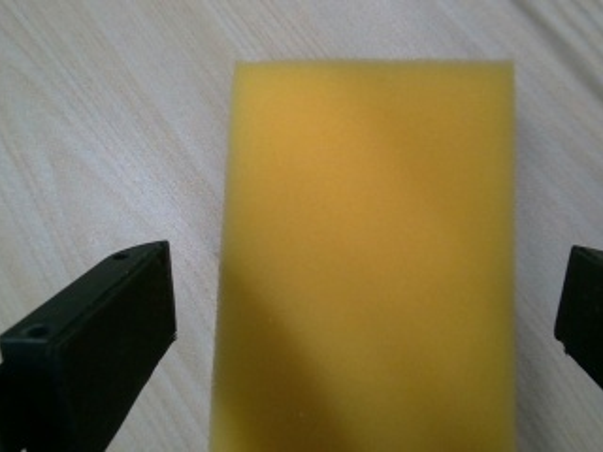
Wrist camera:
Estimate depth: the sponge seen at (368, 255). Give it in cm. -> The camera is 9.3 centimetres from the sponge seen at (368, 255).
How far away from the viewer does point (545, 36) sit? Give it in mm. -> Looks like 122 millimetres.
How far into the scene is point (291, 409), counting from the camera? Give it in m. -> The camera is 0.093 metres from point (291, 409).
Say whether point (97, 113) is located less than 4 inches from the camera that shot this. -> no
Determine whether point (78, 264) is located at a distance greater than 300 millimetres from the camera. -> no
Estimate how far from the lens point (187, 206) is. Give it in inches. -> About 5.3 inches.
